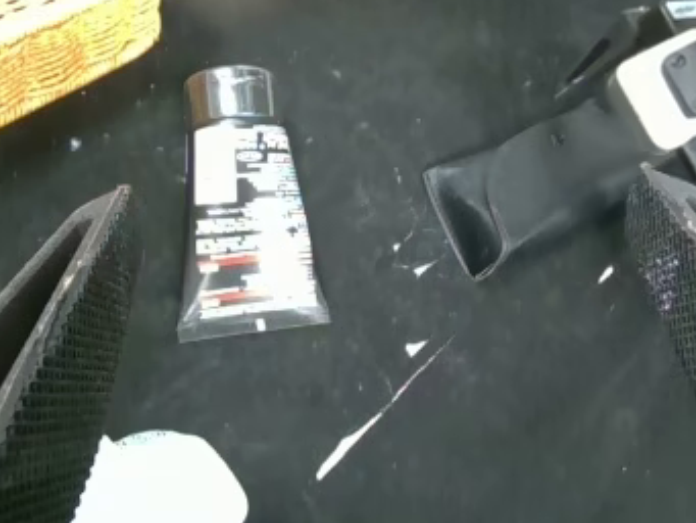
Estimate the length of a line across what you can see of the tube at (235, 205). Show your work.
Real size ≈ 12.9 cm
Opposite edges: (216, 68), (254, 333)
Size in pixels = √((254 - 216)² + (333 - 68)²) = 268 px
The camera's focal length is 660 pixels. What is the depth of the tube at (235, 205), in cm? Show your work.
Depth = focal length · real size / size in pixels = 660 · 12.9 / 268 = 31.8 cm
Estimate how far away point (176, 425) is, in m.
0.292
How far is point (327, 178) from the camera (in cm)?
36.9
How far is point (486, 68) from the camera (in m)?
0.445
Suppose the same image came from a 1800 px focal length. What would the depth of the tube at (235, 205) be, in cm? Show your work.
Depth = focal length · real size / size in pixels = 1800 · 12.9 / 268 = 86.6 cm
